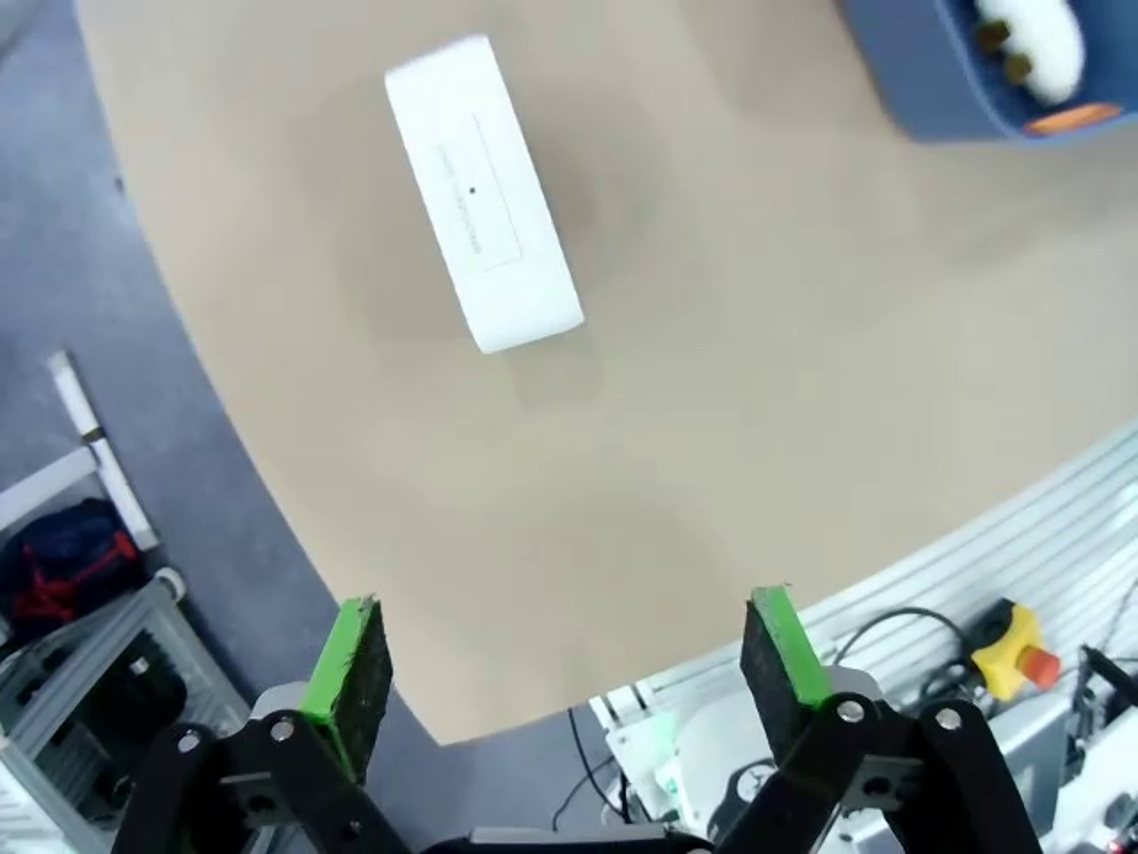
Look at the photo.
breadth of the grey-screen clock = 0.047 metres
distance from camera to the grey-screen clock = 0.248 metres
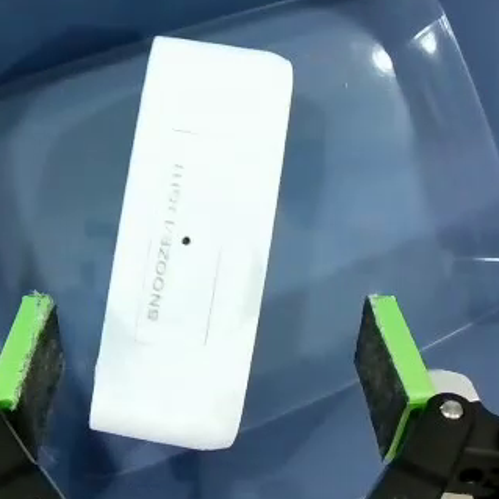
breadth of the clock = 0.046 metres
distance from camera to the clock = 0.168 metres
